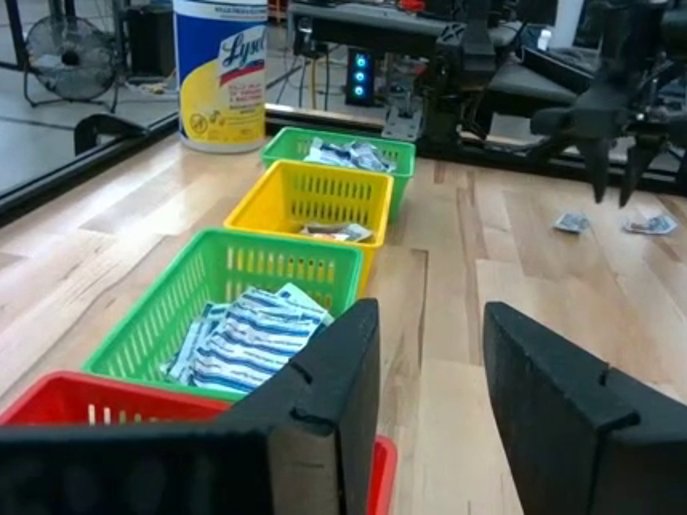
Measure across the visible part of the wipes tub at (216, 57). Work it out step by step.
True span ≈ 10.4 cm
Edge pixels: (176, 57), (265, 57)
Span in the image = 265 - 176 = 89 px
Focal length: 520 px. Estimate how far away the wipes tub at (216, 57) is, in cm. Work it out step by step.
Distance from the camera = focal length * true span / span in the image = 520 * 10.4 / 89 = 60.8 cm
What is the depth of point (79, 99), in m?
3.043
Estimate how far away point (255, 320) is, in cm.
32.5
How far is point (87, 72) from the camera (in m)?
3.058
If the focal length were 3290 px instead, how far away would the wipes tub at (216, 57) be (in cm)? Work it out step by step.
Distance from the camera = focal length * true span / span in the image = 3290 * 10.4 / 89 = 384.4 cm
